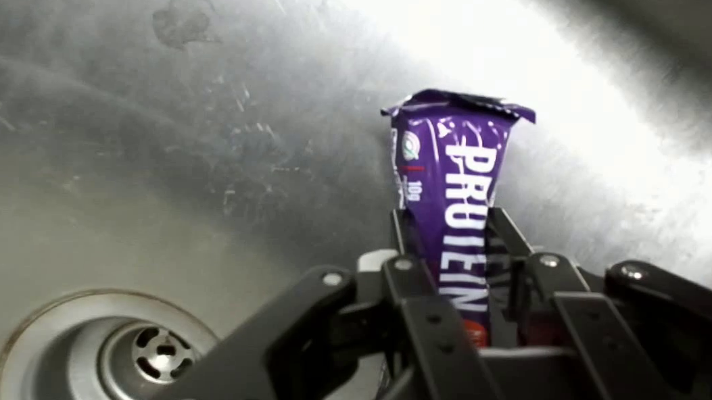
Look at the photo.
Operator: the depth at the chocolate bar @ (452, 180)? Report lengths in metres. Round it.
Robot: 0.16 m
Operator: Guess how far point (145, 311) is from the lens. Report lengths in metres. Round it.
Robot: 0.22 m
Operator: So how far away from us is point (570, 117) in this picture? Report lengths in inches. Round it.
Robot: 8 in
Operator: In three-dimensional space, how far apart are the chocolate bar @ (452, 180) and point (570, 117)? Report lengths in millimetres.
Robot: 70 mm
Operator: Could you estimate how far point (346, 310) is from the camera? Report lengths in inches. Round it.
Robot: 5 in
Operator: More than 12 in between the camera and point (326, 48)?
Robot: nope
